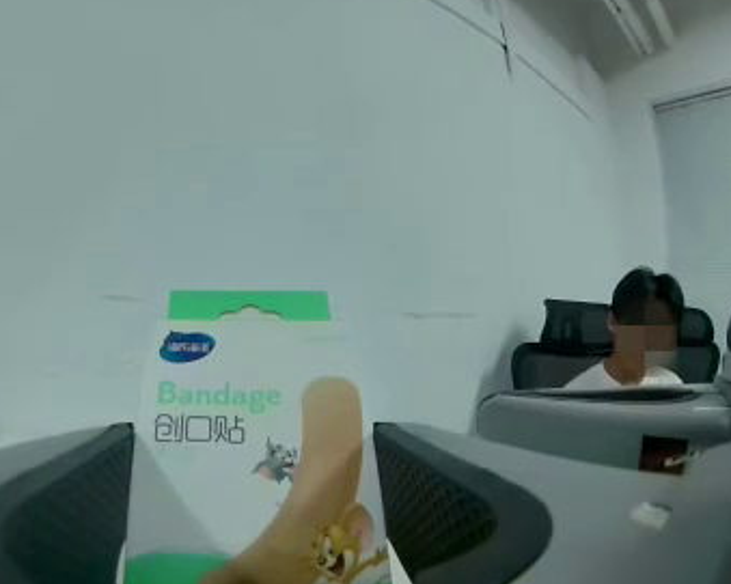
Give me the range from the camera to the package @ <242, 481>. 3 inches.
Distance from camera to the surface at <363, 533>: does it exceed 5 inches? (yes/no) No.
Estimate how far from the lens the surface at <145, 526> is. 2 inches.
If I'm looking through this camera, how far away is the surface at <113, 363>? 20 inches.
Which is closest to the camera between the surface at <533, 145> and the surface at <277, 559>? The surface at <277, 559>.
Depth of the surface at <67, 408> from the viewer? 18 inches.
